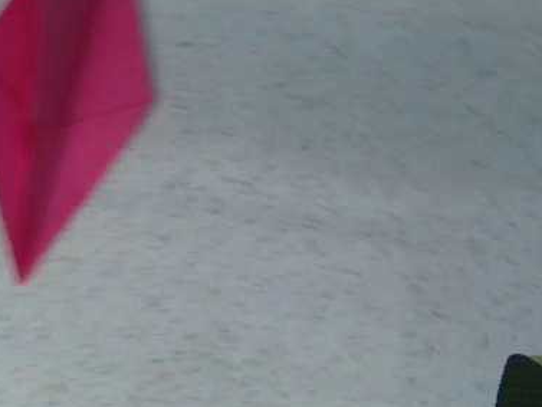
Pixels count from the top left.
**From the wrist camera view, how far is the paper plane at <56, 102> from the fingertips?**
Looks like 27.3 cm.

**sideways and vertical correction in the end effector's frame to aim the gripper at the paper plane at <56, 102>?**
It's 10.2 cm left and 3.6 cm down in the gripper's frame.

